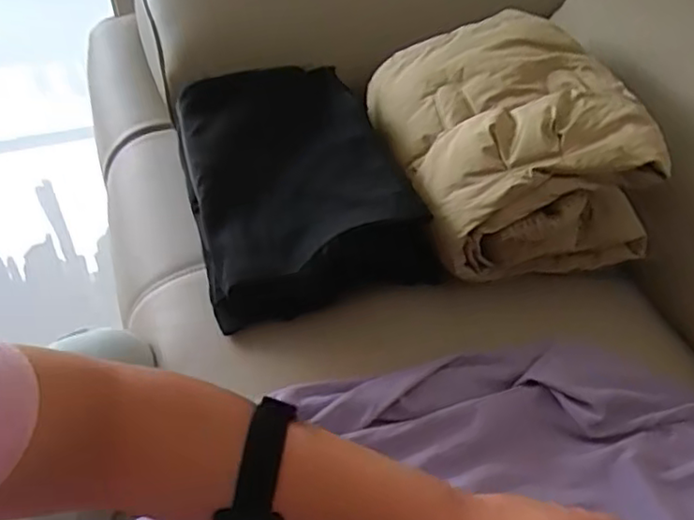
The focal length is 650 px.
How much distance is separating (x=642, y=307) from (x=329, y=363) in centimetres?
34.3

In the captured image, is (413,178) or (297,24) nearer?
(413,178)

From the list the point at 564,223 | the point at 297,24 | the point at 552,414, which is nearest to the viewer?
the point at 552,414

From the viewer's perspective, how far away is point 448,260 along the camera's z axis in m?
0.612

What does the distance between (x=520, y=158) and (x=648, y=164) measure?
0.359 ft

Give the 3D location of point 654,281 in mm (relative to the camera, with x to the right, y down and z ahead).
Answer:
(323, 22, 680)

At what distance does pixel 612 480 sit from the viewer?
51.0cm

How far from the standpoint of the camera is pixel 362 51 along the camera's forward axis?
120.6 centimetres

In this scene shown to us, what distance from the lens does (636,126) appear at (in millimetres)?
593

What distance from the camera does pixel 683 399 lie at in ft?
1.860

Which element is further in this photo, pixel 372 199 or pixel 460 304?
pixel 460 304

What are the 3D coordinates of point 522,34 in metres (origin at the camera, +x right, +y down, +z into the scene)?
(0.192, -0.248, 0.710)

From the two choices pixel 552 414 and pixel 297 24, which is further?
pixel 297 24

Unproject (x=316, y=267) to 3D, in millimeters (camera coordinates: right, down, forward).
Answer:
(-27, 6, 572)

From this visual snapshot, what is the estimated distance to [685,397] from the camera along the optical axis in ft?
1.867

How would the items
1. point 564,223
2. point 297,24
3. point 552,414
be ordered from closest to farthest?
point 552,414 < point 564,223 < point 297,24

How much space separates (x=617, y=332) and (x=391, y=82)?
370 millimetres

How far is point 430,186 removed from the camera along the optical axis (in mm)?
626

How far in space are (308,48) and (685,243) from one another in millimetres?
796

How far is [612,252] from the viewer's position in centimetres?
66.1

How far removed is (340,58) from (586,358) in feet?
2.720

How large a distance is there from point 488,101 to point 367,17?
50.2 centimetres

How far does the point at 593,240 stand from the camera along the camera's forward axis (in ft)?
2.170
